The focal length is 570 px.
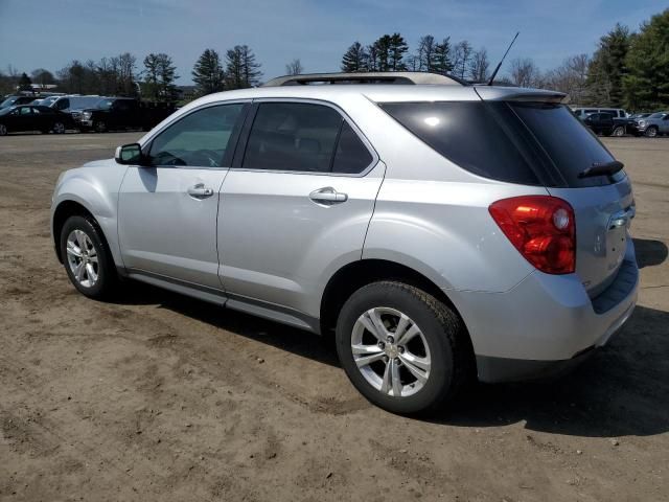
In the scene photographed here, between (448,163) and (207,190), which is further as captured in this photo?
(207,190)

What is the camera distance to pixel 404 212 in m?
2.97

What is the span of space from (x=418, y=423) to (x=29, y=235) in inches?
244

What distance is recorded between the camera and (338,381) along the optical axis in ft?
11.9

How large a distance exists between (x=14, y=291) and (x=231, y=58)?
244ft

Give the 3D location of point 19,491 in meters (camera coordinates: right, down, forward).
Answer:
(-1.41, 1.08, 2.57)

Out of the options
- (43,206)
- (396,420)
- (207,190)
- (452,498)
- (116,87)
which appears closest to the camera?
(452,498)

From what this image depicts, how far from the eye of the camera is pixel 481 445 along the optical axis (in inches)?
116

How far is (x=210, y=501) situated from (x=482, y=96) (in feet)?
7.72

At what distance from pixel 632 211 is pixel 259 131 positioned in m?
2.41

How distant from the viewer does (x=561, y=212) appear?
2.69 metres

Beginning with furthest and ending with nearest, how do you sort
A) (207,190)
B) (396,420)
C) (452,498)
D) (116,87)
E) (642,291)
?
(116,87)
(642,291)
(207,190)
(396,420)
(452,498)

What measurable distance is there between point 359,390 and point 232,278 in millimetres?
1123

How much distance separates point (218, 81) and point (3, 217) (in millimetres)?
60293

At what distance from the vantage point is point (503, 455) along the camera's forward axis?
2863 mm

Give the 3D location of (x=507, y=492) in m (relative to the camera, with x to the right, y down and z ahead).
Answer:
(0.78, 1.09, 2.59)

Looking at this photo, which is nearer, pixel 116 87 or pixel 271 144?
pixel 271 144

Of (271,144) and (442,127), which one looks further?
(271,144)

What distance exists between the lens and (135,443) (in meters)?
2.93

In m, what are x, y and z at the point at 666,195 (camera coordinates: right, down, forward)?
(6.40, -1.08, 11.03)

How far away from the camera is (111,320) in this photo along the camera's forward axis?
4555 mm

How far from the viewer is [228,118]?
3963mm

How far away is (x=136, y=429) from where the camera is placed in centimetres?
305
